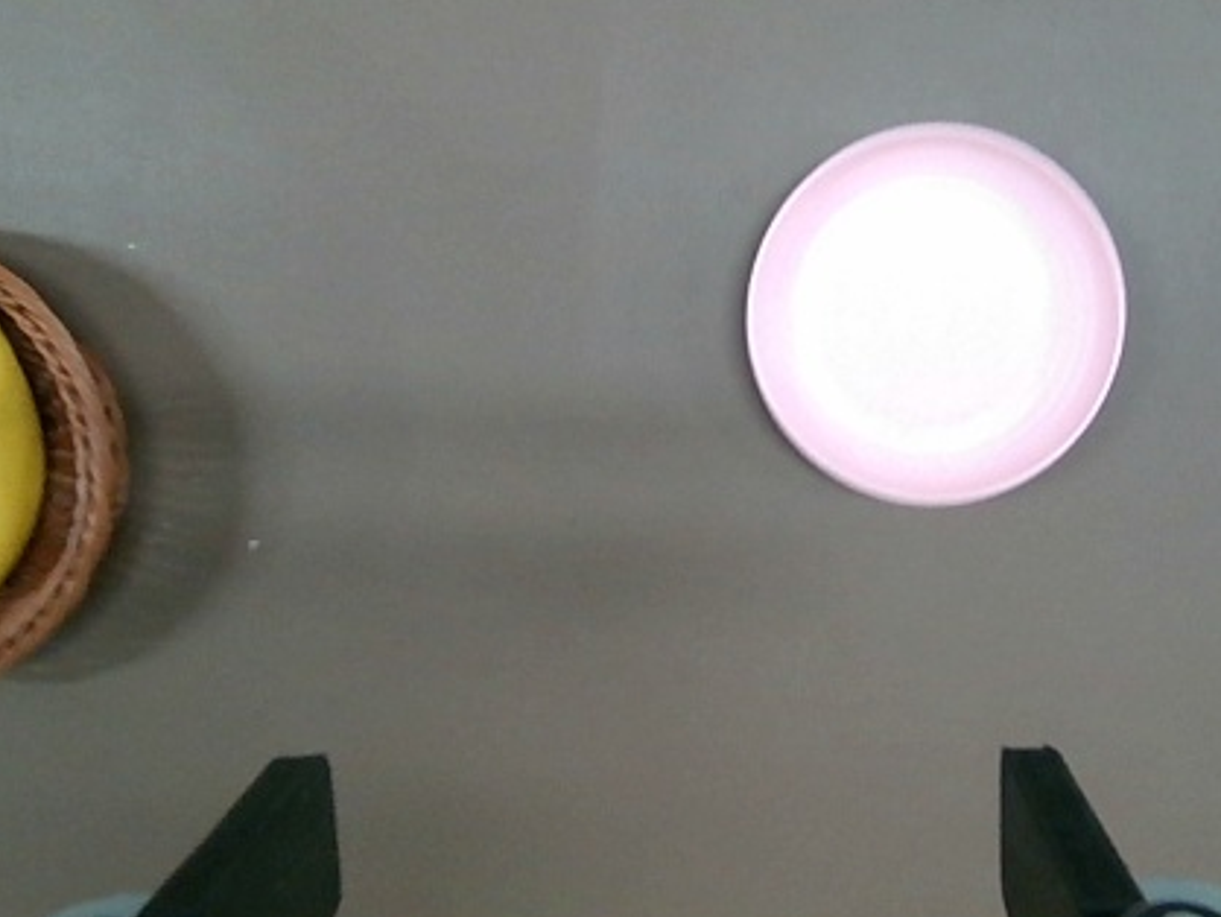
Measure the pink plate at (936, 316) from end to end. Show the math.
Physical size: about 20.3 cm
Edges: (936, 124), (936, 506)
Size in the image = 506 - 124 = 382 px
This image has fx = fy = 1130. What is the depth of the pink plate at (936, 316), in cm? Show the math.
Distance from the camera = focal length * physical size / size in the image = 1130 * 20.3 / 382 = 60.0 cm
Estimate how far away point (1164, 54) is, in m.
0.601
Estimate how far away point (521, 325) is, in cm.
62.2
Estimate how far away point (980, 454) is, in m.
0.607
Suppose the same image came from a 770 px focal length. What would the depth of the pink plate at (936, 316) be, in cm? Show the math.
Distance from the camera = focal length * physical size / size in the image = 770 * 20.3 / 382 = 40.9 cm
